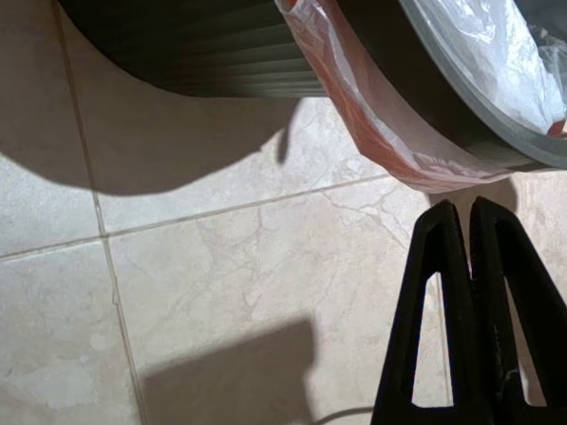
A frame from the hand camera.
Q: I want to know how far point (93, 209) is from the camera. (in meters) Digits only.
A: 0.425
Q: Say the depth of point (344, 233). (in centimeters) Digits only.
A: 53.6
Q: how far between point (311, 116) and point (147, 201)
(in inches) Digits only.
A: 5.9
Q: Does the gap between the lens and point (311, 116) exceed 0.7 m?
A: No
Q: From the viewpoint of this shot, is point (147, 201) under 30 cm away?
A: No
